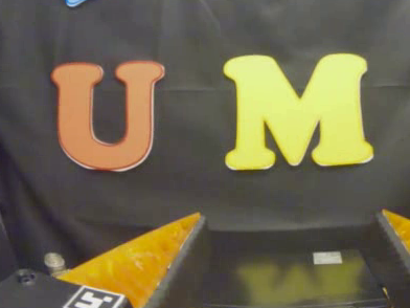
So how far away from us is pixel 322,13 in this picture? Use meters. Pixel 322,13 appears at a camera distance of 0.711 meters.
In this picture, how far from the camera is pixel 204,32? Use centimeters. Pixel 204,32 is at a depth of 76.8 centimeters.
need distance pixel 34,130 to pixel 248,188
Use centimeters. The actual distance between pixel 34,130 and pixel 248,188 is close to 60.9 centimeters.
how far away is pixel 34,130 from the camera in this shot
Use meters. Looking through the camera, pixel 34,130 is about 0.862 meters away.
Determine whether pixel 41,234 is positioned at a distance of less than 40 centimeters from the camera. no
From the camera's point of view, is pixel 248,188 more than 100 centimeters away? no
